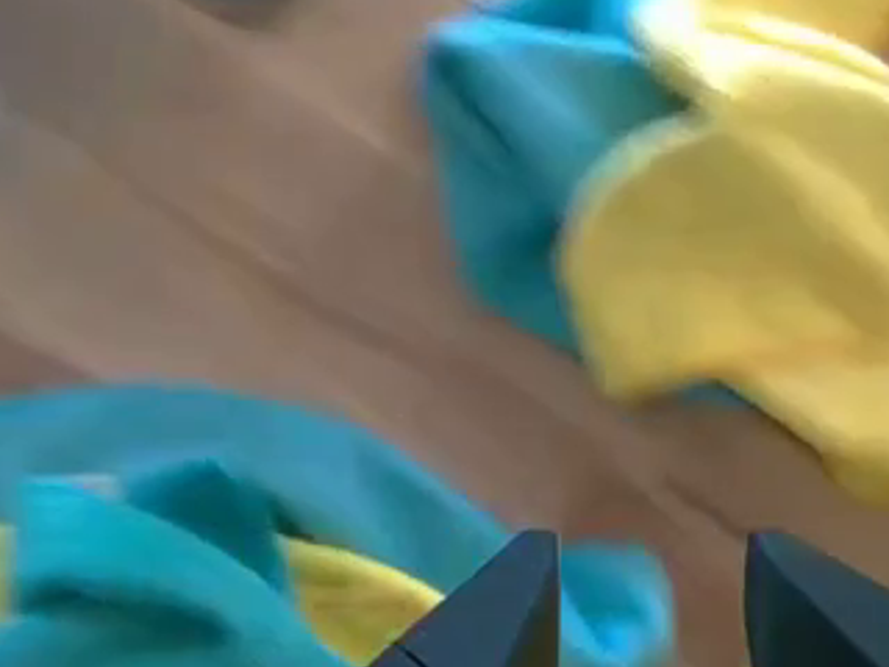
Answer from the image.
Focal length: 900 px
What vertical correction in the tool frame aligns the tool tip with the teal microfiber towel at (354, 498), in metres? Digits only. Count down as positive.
0.074
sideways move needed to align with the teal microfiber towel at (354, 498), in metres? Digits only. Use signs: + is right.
-0.084
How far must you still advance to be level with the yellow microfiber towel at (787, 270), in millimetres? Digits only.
192
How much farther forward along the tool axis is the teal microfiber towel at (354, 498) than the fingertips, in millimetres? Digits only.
169
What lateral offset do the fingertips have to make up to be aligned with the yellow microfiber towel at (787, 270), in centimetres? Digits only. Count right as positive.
5.6
